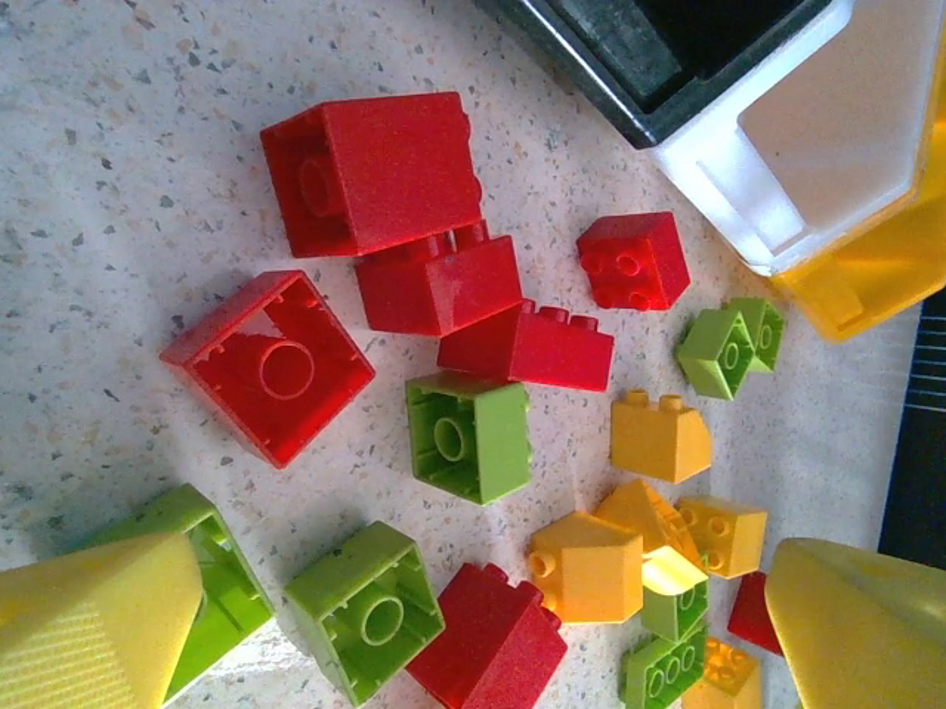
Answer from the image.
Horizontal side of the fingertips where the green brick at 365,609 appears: left
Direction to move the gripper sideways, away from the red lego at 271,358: right.
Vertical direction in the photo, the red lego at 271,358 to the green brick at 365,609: down.
